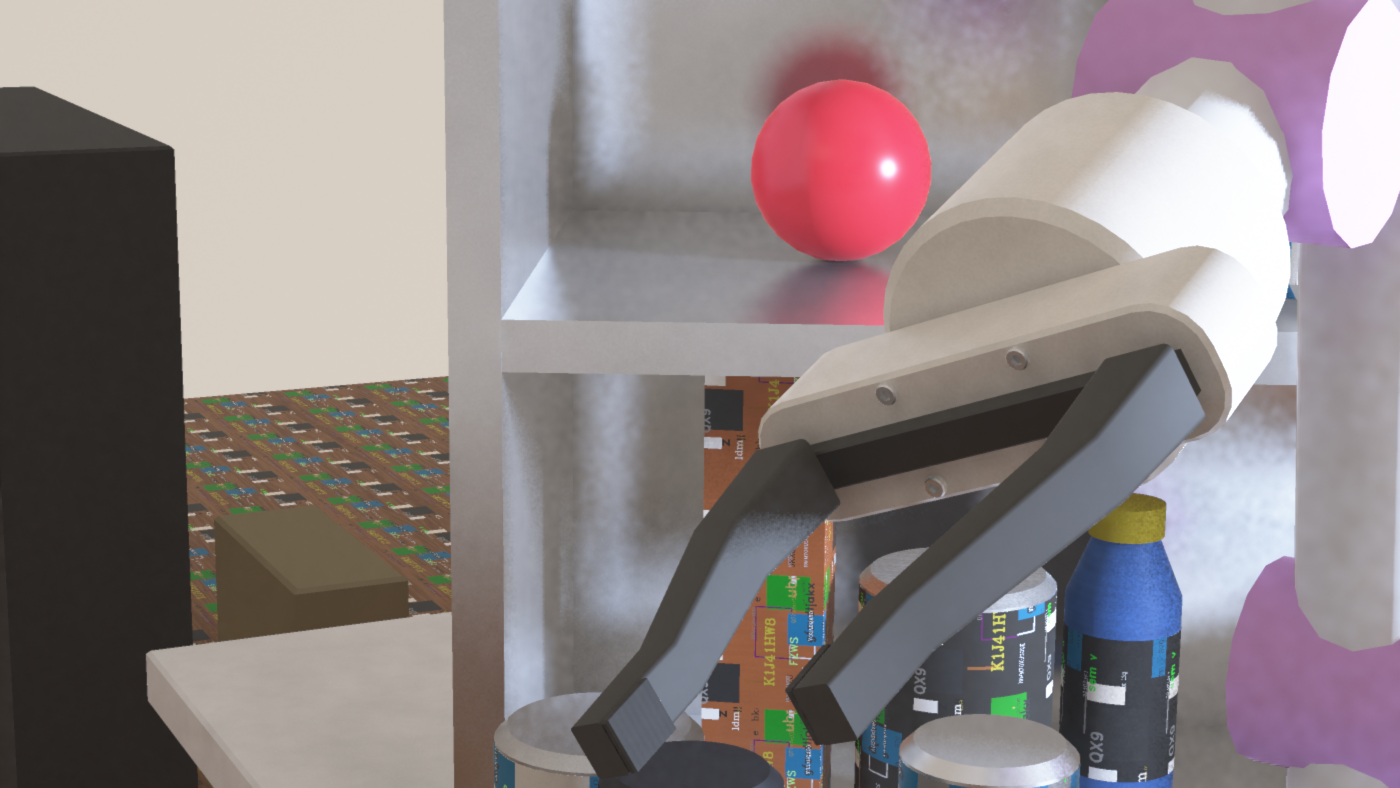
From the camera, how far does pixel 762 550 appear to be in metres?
0.502

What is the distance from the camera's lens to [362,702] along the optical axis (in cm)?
114.1

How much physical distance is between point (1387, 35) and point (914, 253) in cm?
15.5

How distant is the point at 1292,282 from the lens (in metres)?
0.821

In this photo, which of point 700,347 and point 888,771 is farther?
point 888,771

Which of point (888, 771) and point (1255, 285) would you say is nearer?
point (1255, 285)

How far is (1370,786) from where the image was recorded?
687 millimetres

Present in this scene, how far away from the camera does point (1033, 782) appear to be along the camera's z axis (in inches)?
27.16

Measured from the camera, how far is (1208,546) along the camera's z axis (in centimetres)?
104.8

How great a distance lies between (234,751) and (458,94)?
0.424 metres

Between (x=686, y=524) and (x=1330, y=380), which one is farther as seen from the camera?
(x=686, y=524)

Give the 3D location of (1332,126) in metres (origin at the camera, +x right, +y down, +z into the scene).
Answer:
(0.151, -0.064, 0.576)

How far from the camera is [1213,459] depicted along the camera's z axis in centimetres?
104.0

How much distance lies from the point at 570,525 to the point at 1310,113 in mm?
525

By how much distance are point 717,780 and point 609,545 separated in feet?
1.259

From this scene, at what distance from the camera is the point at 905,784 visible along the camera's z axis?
2.320 ft

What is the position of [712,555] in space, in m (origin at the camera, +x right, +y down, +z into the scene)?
(0.003, 0.032, 0.486)
